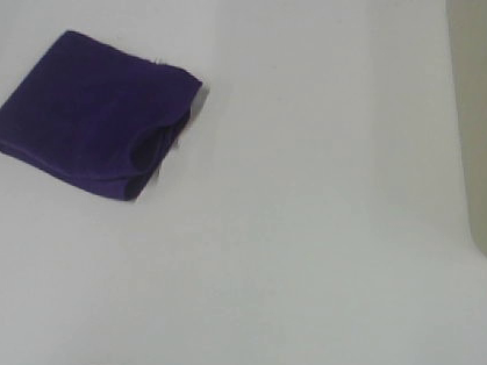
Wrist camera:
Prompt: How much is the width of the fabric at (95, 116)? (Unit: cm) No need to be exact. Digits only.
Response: 16

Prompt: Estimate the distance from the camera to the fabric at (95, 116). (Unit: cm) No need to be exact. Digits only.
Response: 54

